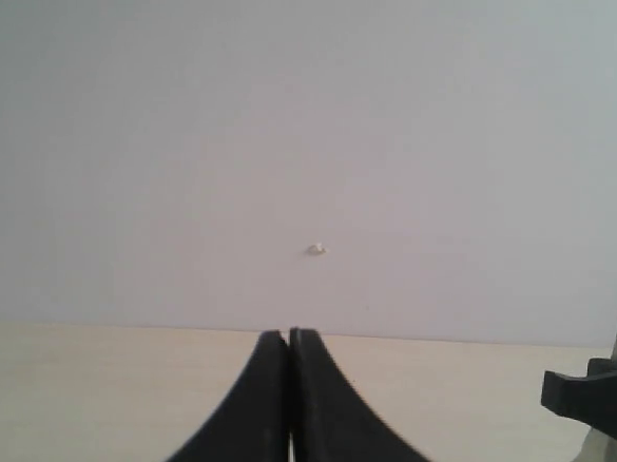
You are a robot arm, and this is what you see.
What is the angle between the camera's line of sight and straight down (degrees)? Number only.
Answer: 75
